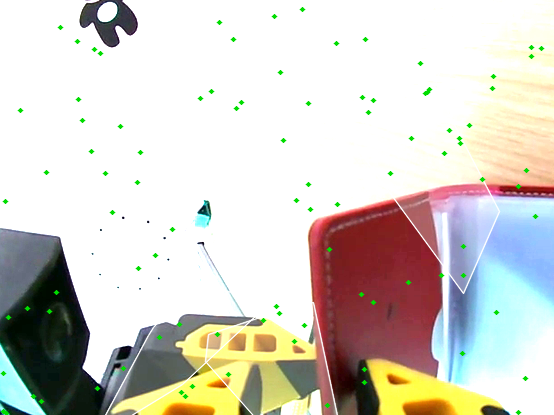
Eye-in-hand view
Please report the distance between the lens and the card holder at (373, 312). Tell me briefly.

Maybe 9.8 cm.

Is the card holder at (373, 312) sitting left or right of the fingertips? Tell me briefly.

Going by the photo, right.

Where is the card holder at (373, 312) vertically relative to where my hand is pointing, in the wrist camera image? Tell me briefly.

Move 1.0 cm up.

